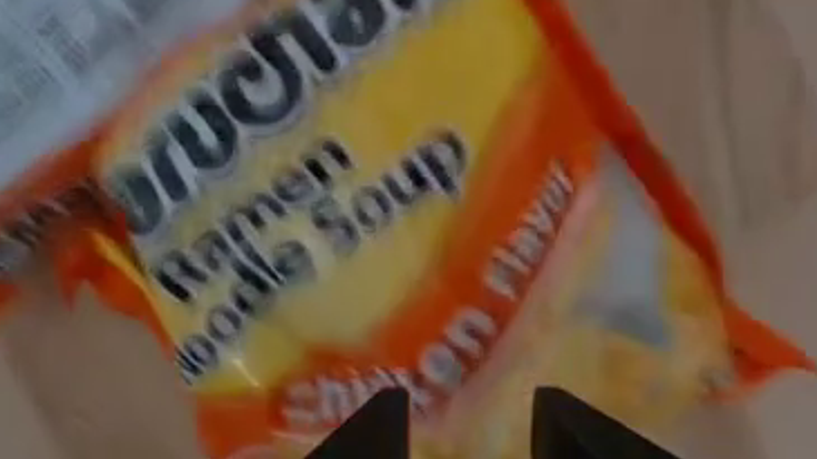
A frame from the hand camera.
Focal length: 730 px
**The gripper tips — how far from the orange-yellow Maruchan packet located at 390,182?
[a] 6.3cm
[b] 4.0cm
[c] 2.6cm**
b

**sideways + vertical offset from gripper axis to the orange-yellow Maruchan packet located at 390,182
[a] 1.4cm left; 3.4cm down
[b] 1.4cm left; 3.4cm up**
b

